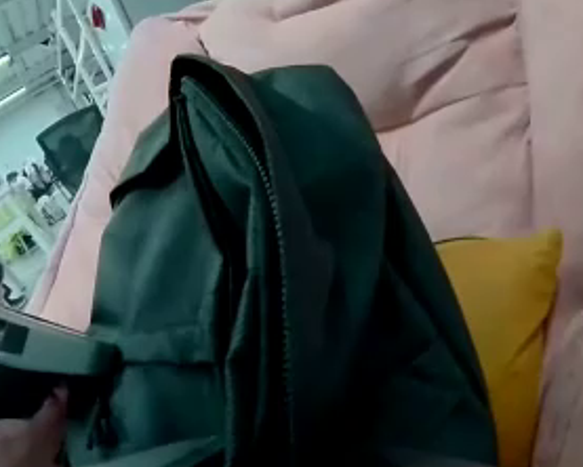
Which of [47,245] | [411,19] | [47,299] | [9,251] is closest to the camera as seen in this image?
[411,19]

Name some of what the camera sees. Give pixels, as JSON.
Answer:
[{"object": "backpack", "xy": [259, 293]}]

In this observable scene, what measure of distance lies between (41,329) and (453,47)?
392mm

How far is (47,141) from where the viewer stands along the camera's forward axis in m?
1.846

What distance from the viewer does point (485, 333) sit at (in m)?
0.163

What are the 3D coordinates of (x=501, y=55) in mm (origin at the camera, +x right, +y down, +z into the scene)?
(187, -165, 245)

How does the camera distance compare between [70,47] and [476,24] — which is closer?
[476,24]

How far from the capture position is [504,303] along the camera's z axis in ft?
0.546

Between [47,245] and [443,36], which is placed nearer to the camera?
[443,36]

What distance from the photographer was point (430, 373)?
107 mm

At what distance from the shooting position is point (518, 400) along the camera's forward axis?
0.154m

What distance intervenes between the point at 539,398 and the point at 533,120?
221 millimetres

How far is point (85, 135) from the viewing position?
207.6cm

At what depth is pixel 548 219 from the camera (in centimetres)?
21.4

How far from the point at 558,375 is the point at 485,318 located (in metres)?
0.085

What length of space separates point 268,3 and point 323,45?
3.68 inches

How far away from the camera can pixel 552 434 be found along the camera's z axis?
0.145 metres

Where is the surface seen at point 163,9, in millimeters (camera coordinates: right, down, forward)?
(-690, -1273, 1547)
